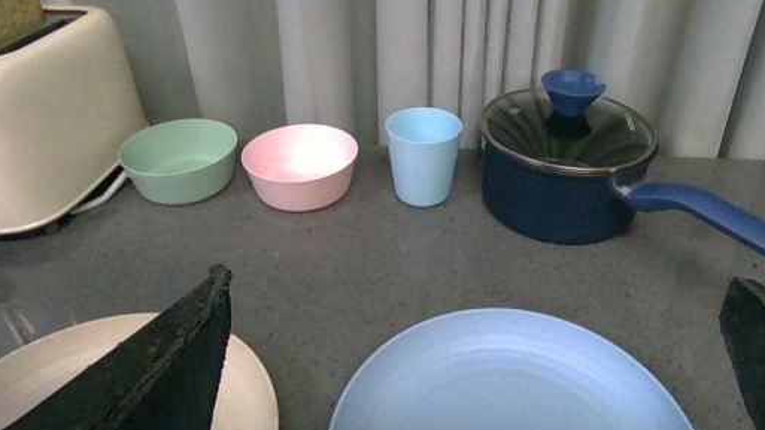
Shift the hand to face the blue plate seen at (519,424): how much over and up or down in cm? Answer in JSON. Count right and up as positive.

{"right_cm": 5.4, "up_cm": -27.1}

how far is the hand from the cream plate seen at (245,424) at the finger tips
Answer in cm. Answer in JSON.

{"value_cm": 31.5}

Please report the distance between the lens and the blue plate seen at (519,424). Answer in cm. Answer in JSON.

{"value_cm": 38.4}

